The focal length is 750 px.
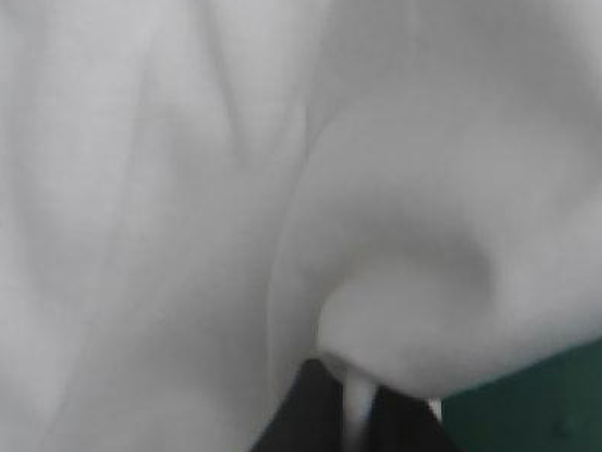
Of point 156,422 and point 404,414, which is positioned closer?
point 404,414

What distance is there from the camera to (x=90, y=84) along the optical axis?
6.70 inches

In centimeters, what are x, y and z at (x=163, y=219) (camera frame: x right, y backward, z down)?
(-3.1, -17.1, -0.2)

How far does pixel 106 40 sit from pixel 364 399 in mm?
106

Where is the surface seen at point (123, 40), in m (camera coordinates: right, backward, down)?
(-0.039, -0.169, -0.041)

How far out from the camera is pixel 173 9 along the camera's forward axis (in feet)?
0.548

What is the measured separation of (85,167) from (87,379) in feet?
0.159

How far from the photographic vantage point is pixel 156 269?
0.563ft

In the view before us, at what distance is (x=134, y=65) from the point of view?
17.0 centimetres

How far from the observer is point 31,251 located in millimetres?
173

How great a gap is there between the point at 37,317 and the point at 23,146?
3.9 centimetres

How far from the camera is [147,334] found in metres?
0.173

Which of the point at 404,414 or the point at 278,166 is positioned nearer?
the point at 404,414

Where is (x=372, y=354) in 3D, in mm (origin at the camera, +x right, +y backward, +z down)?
(10, -102, 17)

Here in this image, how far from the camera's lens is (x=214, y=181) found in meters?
0.170

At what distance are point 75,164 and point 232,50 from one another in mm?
44

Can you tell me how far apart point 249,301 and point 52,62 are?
6.8 centimetres

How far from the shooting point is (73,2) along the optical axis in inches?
6.61

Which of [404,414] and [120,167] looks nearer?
[404,414]

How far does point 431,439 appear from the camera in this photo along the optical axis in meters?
0.092

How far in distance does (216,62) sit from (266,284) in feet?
0.162
